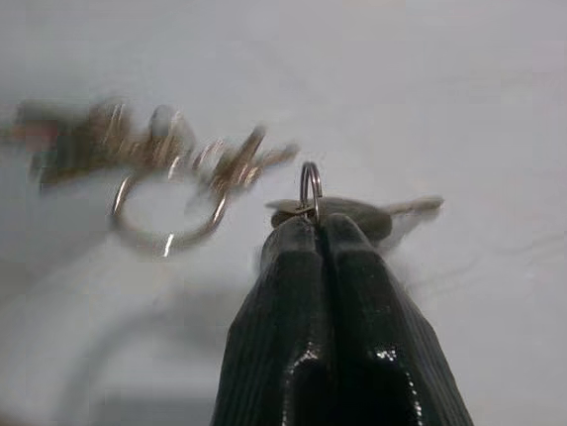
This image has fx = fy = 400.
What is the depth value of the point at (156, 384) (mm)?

101 mm.

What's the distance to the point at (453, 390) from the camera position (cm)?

6.1 cm.

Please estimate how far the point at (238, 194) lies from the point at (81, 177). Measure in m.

0.058 m.

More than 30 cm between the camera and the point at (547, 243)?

No.

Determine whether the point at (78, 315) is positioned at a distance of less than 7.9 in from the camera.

Yes.

